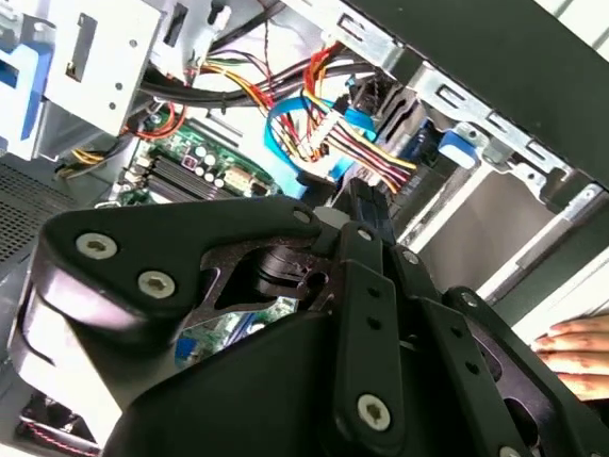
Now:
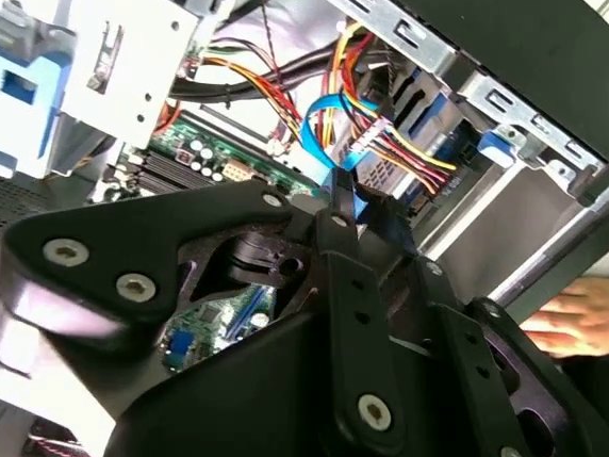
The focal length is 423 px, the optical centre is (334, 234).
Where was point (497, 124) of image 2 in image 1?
[456, 122]
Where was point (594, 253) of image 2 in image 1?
[569, 264]
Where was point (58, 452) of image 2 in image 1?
[44, 436]
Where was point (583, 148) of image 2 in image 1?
[546, 149]
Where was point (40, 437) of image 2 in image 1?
[31, 419]
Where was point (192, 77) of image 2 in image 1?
[190, 83]
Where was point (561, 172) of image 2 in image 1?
[530, 176]
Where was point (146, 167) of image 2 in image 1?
[154, 171]
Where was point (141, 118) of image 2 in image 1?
[112, 106]
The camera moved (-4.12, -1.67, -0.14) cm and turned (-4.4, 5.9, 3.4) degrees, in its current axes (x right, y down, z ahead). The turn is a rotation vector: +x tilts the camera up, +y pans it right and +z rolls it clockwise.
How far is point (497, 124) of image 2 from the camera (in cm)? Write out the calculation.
In image 1: (456, 122)
Lens distortion: small
Without the rotation = (456, 122) rotated by (4.4, -5.9, -3.4) degrees = (405, 84)
Shift in x = 405 - 497 = -92 px
Pixels from centre = 405 - 334 = 71 px
Depth = (focal length × move right - pixels from centre × move ahead) / shift = (423 × (-4.12) - 71 × (-0.14)) / (-92) = (-1742.76 - (-9.94)) / (-92) = -1732.82 / (-92) = 18.8 cm
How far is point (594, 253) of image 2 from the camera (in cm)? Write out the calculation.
In image 1: (569, 264)
Lens distortion: small
Without the rotation = (569, 264) rotated by (4.4, -5.9, -3.4) degrees = (515, 219)
Shift in x = 515 - 594 = -79 px
Pixels from centre = 515 - 334 = 181 px
Depth = (focal length × move right - pixels from centre × move ahead) / shift = (423 × (-4.12) - 181 × (-0.14)) / (-79) = (-1742.76 - (-25.34)) / (-79) = -1717.42 / (-79) = 21.7 cm
